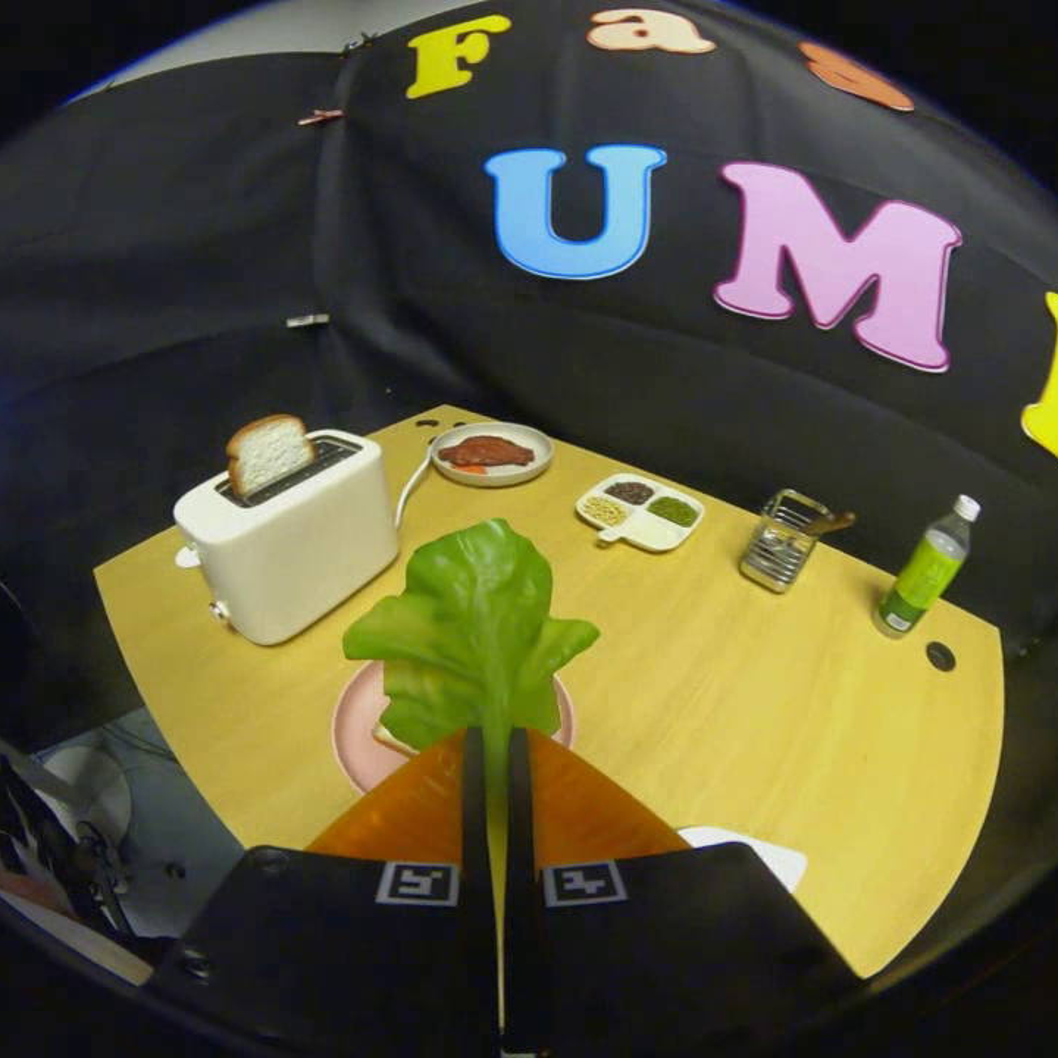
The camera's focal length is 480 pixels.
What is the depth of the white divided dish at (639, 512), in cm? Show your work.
Physical size ≈ 16.0 cm
Edge pixels: (581, 498), (694, 527)
Apparent size = √((694 − 581)² + (527 − 498)²) = 117 px
Depth = focal length × physical size ÷ apparent size = 480 × 16.0 ÷ 117 = 65.6 cm
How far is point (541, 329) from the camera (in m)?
0.76
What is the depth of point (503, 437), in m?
0.82
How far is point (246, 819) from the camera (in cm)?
28.5
